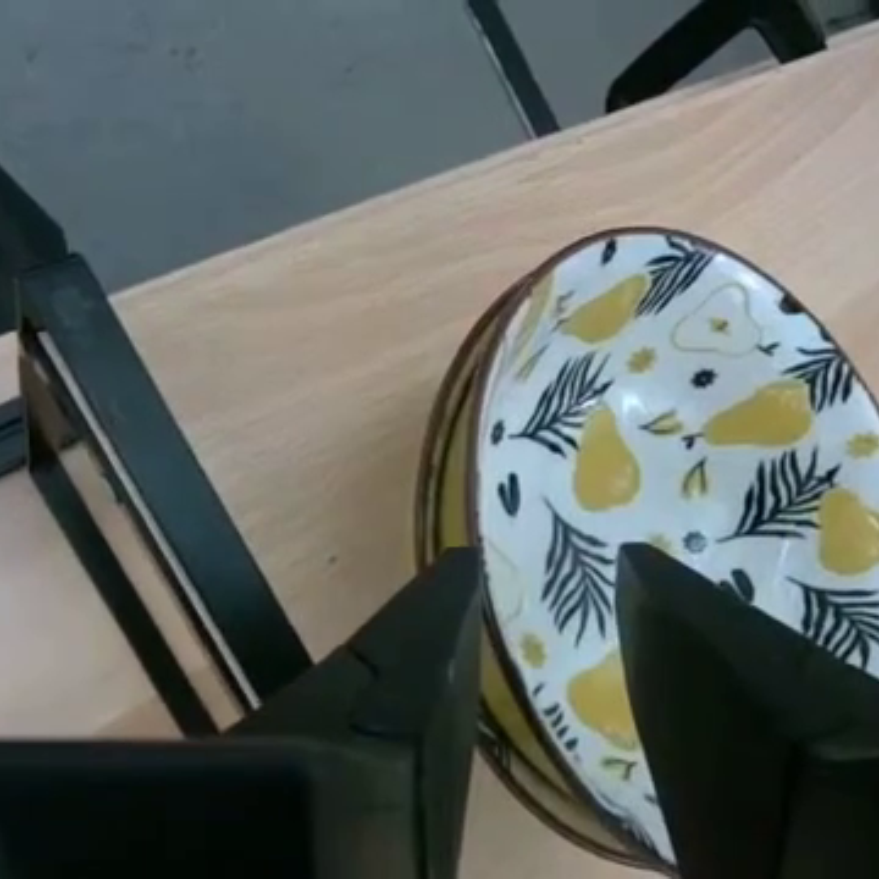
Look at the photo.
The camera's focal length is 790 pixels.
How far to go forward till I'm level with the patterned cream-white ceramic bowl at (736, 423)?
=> 8 cm
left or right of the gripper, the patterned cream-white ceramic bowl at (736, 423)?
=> right
